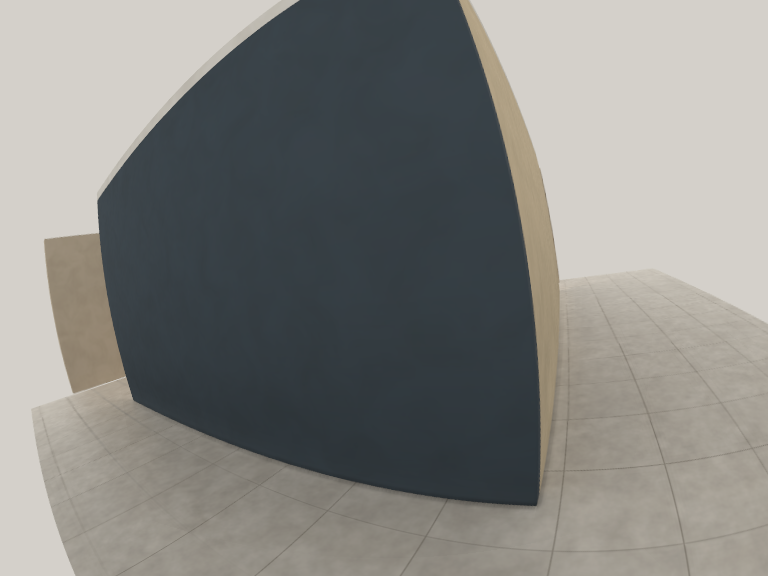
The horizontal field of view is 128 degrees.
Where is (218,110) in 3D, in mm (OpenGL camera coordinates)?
(-1162, 1246, -2001)

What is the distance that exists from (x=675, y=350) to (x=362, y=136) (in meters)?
3.39

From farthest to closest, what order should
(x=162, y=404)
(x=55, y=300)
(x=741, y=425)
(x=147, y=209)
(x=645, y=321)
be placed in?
(x=55, y=300) > (x=645, y=321) > (x=162, y=404) > (x=147, y=209) > (x=741, y=425)

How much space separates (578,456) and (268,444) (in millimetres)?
2099

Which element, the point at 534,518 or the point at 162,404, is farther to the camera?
the point at 162,404

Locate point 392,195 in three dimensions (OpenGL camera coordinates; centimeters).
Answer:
(3.8, 40.8, -148.1)

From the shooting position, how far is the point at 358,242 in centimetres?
160.4

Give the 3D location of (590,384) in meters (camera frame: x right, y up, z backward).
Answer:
(1.741, -0.814, -2.464)

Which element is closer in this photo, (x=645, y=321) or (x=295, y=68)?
(x=295, y=68)

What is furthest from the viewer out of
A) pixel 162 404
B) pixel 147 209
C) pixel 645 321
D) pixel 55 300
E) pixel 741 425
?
pixel 55 300

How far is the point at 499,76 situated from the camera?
6.772ft

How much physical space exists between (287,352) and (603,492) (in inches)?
75.81

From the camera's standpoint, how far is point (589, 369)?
2.75 m

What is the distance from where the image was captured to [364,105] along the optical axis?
147.1cm

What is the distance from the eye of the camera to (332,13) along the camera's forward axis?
1461mm

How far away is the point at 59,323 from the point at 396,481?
6.75 m

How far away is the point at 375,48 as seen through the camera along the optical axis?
138.9cm

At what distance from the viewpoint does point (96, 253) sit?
5.23 meters

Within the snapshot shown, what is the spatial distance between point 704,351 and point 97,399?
8.06 meters

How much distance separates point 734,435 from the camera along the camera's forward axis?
1122mm

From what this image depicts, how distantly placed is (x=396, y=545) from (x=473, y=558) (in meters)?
0.37

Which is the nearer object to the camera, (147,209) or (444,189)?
(444,189)

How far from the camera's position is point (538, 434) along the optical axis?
131.3 cm
